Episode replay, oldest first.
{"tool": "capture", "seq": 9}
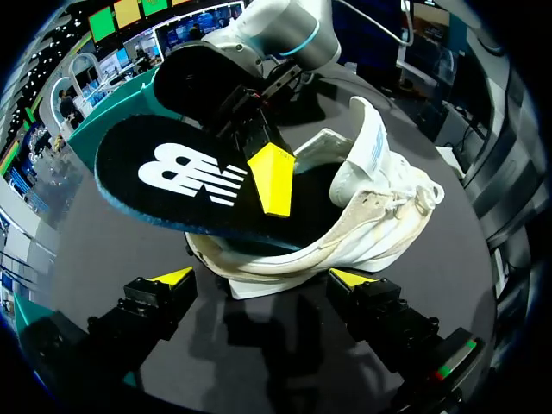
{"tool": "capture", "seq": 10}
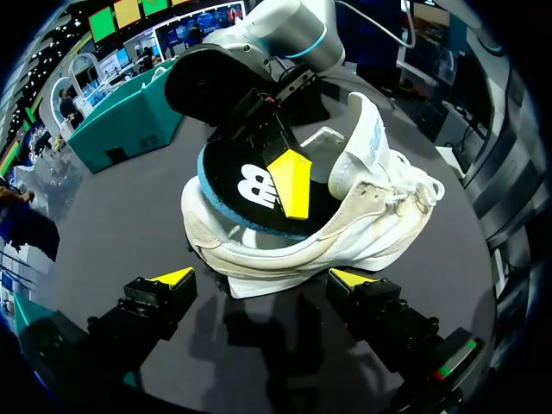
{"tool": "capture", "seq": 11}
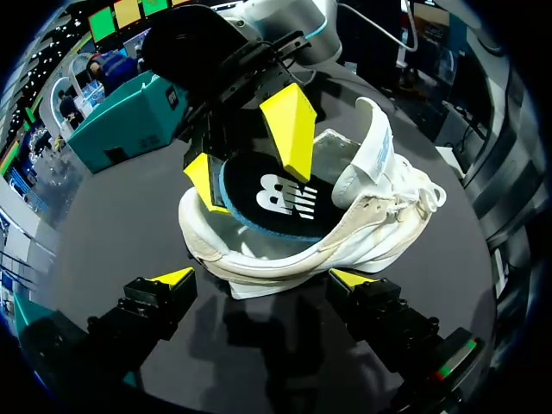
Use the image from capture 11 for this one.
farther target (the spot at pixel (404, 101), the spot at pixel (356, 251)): The spot at pixel (404, 101)
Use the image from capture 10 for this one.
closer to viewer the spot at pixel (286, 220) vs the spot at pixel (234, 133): The spot at pixel (286, 220)
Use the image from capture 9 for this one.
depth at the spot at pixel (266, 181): 97 millimeters
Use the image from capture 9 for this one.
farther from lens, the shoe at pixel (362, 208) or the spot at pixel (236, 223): The shoe at pixel (362, 208)
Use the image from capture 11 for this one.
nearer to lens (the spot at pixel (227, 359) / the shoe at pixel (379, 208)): The shoe at pixel (379, 208)
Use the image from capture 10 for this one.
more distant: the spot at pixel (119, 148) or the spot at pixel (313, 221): The spot at pixel (119, 148)
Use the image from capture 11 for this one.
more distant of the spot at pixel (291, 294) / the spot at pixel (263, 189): The spot at pixel (291, 294)
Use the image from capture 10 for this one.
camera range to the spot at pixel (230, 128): 149 millimeters
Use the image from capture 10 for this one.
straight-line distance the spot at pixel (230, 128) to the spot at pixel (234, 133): 7 millimeters
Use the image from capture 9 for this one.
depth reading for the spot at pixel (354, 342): 133 millimeters
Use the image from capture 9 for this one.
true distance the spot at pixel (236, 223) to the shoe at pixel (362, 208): 73 millimeters
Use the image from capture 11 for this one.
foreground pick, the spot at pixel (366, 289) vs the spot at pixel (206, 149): The spot at pixel (366, 289)
